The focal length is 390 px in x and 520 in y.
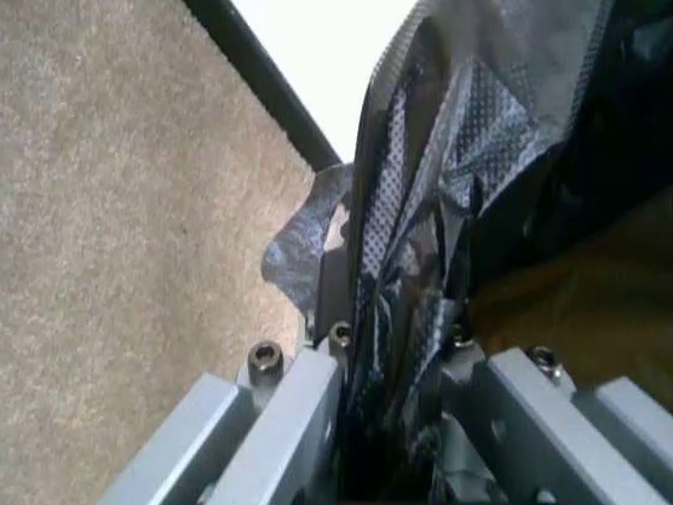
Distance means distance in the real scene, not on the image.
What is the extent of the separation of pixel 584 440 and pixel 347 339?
4.9 cm

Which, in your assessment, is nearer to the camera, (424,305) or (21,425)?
(424,305)

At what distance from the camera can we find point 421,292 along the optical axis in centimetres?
8.9

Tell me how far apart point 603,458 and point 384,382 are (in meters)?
0.04

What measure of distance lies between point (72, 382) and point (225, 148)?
25.2 cm

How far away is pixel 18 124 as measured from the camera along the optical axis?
1.066 feet

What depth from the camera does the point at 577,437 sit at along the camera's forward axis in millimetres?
65

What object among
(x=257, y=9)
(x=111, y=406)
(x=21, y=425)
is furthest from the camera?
(x=257, y=9)

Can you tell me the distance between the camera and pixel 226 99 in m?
0.50

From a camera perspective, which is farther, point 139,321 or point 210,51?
point 210,51

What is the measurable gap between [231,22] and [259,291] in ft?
0.83

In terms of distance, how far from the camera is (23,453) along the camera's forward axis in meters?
0.32

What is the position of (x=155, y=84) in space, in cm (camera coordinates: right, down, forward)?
(-19.5, -13.6, 42.2)

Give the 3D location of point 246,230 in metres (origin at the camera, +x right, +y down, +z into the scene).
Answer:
(-0.118, -0.021, 0.516)

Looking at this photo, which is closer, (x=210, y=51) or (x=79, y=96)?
(x=79, y=96)

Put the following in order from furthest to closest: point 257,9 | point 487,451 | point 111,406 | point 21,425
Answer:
1. point 257,9
2. point 111,406
3. point 21,425
4. point 487,451

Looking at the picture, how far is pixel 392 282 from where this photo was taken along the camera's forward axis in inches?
3.50

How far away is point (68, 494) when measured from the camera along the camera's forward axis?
34.3 centimetres

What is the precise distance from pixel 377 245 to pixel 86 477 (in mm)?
383

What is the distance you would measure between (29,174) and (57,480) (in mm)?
194

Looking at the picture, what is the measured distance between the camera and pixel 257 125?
1.759 feet

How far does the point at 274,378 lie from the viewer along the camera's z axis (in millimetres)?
93

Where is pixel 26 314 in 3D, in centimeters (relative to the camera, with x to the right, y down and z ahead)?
(-25.5, 3.8, 32.5)
